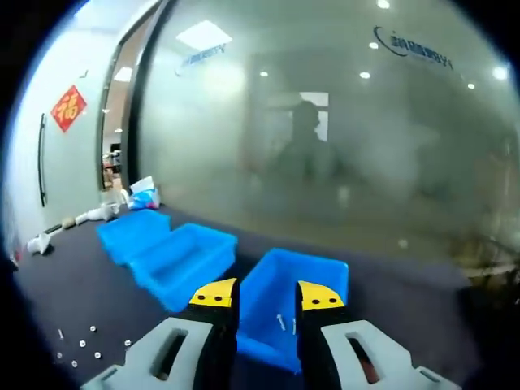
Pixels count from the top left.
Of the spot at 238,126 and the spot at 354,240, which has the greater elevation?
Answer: spot at 238,126
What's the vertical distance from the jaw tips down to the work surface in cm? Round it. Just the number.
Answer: 11
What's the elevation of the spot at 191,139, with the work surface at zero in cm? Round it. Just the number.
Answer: 24
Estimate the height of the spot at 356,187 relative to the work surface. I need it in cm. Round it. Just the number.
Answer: 14
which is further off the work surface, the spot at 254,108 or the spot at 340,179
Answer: spot at 254,108
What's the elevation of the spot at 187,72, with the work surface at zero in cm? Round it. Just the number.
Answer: 49
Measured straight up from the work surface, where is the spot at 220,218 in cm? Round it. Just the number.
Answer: 0
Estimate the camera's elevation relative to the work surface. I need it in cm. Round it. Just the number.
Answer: 20
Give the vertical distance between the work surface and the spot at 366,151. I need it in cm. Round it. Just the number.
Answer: 22
